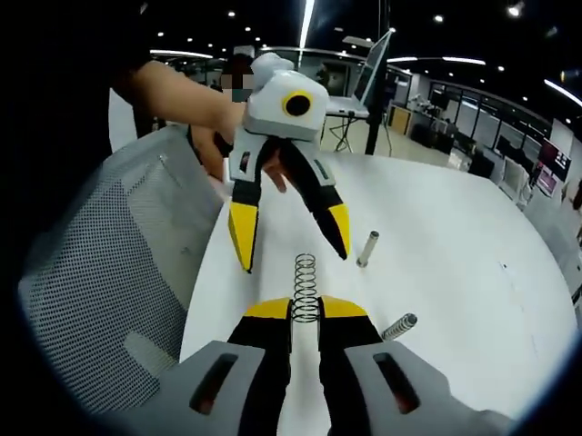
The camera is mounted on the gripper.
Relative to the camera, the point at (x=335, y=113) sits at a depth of 0.436 meters.
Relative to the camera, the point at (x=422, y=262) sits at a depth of 0.254 meters.
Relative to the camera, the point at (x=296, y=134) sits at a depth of 0.181 meters.
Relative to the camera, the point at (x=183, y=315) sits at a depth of 0.194 meters.
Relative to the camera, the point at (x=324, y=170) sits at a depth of 0.184 meters.
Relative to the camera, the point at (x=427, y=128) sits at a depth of 3.672 meters.
